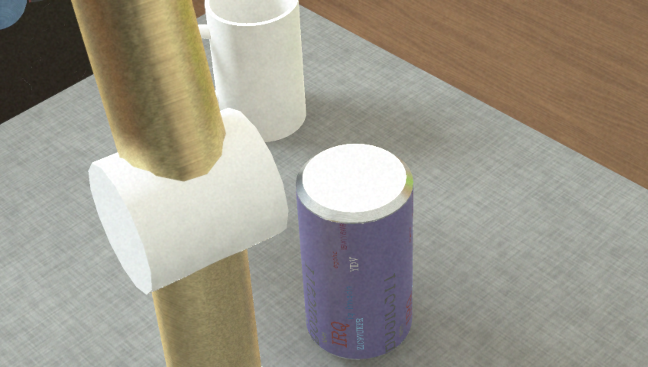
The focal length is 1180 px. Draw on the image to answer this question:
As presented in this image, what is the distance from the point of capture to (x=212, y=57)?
851 millimetres

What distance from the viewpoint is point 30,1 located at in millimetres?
749

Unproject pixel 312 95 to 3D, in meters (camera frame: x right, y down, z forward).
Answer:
(-0.009, -0.068, 0.916)

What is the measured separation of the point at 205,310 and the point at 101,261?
253mm

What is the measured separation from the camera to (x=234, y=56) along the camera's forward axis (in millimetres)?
827

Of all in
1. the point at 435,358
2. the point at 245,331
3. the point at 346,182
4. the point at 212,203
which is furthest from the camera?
the point at 435,358

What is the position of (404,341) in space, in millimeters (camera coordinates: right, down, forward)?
(50, 97, 725)

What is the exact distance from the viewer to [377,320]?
69.0 centimetres

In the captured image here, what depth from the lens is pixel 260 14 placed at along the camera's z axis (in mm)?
876

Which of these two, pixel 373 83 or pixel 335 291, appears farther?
pixel 373 83

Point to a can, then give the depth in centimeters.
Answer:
(356, 249), 64.8 centimeters

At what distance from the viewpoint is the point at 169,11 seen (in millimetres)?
481

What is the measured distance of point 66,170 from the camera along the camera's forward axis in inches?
33.93

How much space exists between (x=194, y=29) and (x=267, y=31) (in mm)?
319

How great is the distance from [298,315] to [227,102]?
19.3 cm

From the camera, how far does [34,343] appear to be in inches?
28.99

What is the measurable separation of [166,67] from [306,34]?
502 millimetres

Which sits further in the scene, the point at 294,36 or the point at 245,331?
the point at 294,36
